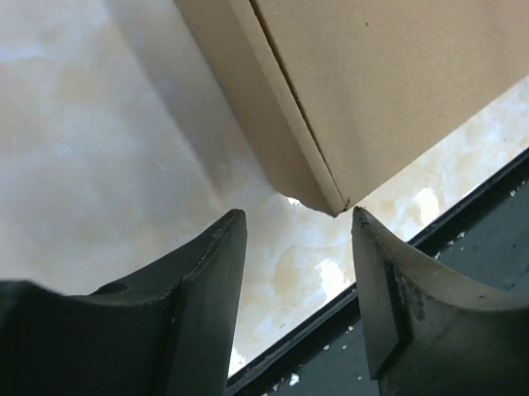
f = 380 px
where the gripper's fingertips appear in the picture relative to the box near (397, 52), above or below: below
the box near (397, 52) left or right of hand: right
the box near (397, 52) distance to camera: 0.122 m
